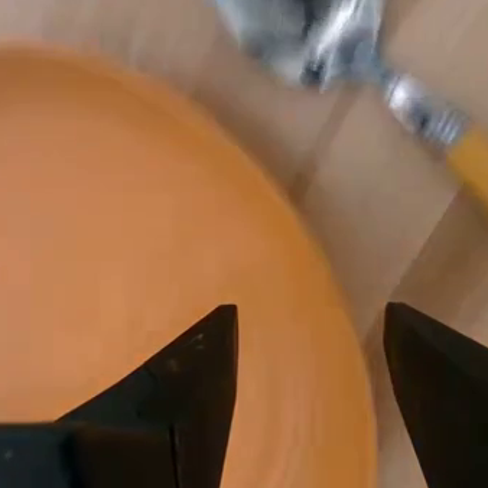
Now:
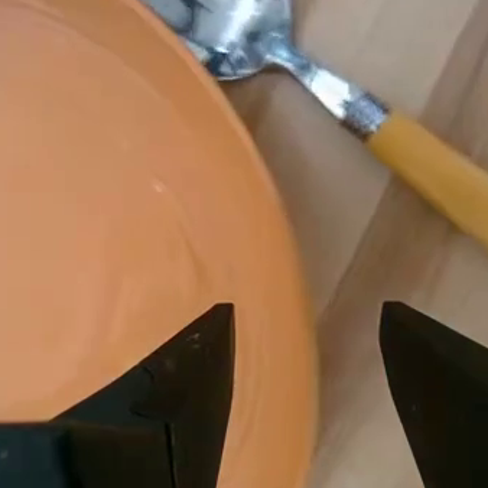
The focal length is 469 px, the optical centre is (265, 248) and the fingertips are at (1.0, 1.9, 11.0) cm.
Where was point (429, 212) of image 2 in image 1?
out of view
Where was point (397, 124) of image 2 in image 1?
[472, 137]
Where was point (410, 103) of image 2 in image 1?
out of view
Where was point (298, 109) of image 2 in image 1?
[375, 120]
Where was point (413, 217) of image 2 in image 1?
[475, 232]
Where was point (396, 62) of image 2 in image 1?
[483, 72]
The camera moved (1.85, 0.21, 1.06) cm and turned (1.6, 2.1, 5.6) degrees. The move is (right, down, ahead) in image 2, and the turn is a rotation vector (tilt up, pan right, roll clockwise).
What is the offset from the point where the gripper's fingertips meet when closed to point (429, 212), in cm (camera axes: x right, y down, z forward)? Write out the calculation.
In image 1: out of view, so can't triangulate
Estimated depth ≈ 13.9 cm
Right of the camera = (x - centre x) · depth / focal length = (429 - 265) · 13.9 / 469 = 4.9 cm
Down from the camera = (y - centre y) · depth / focal length = (212 - 248) · 13.9 / 469 = -1.1 cm
Offset = (right, down, depth) - fingertips = (4.9, -1.1, 13.9) - (1.0, 1.9, 11.0) = (3.9, -3.0, 2.9) cm
Would closing now pinch that exact spot? no
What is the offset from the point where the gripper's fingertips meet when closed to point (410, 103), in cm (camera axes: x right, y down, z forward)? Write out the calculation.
In image 1: out of view, so can't triangulate
Estimated depth ≈ 13.3 cm
Right of the camera = (x - centre x) · depth / focal length = (410 - 265) · 13.3 / 469 = 4.1 cm
Down from the camera = (y - centre y) · depth / focal length = (103 - 248) · 13.3 / 469 = -4.1 cm
Offset = (right, down, depth) - fingertips = (4.1, -4.1, 13.3) - (1.0, 1.9, 11.0) = (3.1, -6.0, 2.3) cm
Would closing now pinch that exact spot? no
